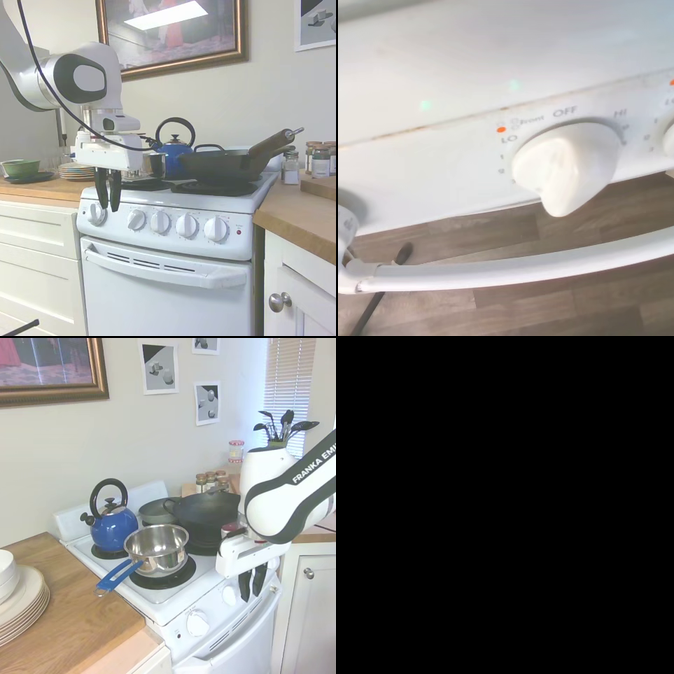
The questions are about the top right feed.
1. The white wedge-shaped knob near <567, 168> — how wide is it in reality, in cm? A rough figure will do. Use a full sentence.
A gripper closing on the white wedge-shaped knob near <567, 168> needs an opening of about 5 centimeters.
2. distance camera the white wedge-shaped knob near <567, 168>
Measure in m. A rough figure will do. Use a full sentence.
The white wedge-shaped knob near <567, 168> is at a depth of 0.17 meters.
